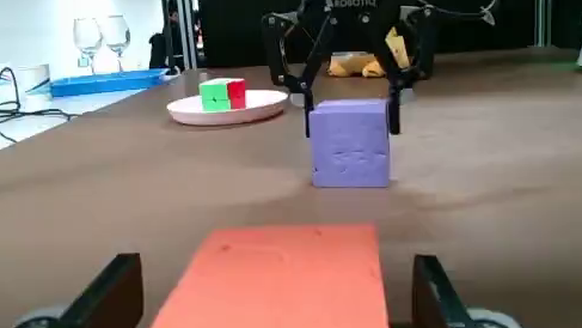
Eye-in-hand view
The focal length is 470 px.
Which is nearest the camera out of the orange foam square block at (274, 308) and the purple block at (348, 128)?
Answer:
The orange foam square block
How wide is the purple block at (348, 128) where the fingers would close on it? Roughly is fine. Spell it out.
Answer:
Six centimetres
